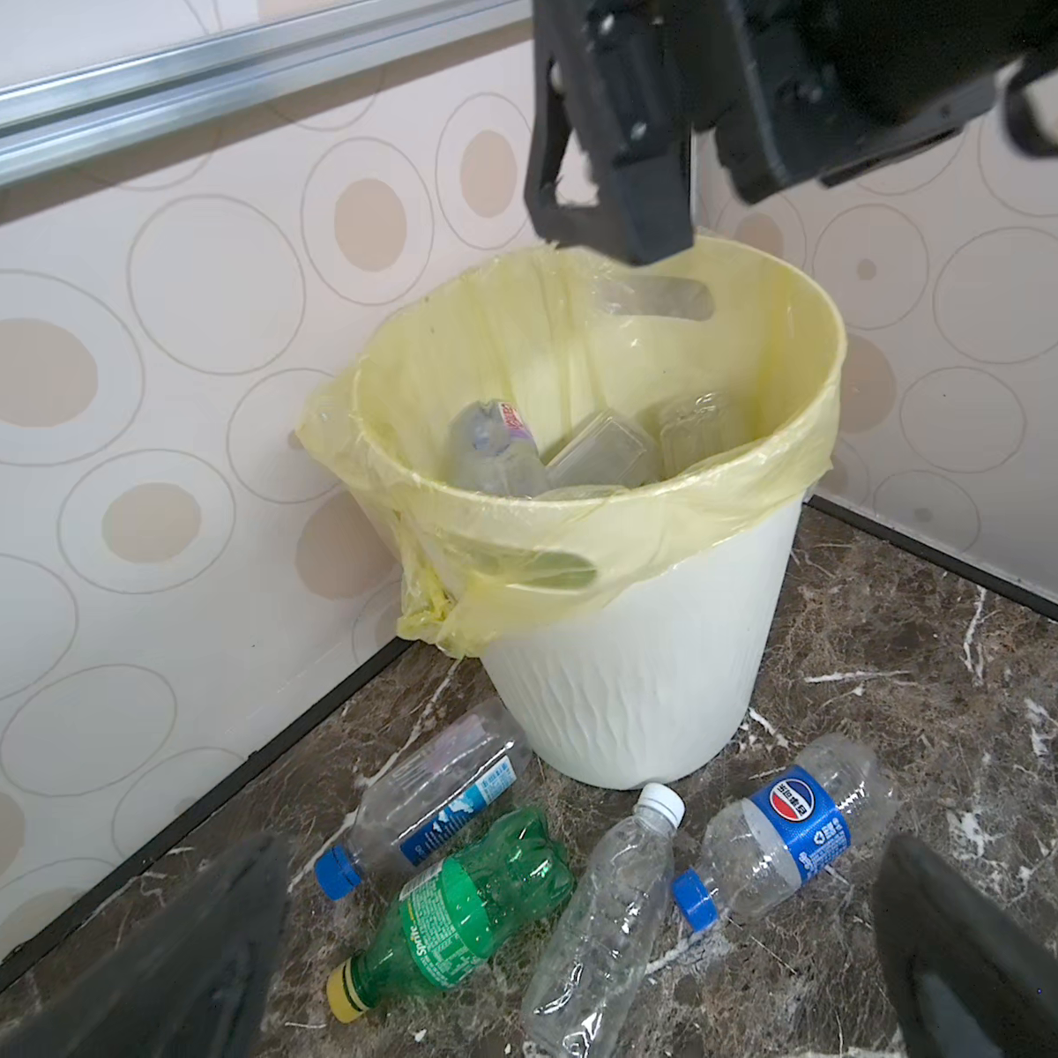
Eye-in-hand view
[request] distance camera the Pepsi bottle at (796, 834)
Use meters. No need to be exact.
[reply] about 0.37 meters
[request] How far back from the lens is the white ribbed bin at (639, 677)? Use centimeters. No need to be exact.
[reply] about 33 centimeters
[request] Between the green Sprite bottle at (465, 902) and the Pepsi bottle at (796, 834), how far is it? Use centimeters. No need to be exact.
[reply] about 21 centimeters
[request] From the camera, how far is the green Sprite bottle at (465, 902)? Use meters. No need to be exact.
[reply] about 0.36 meters
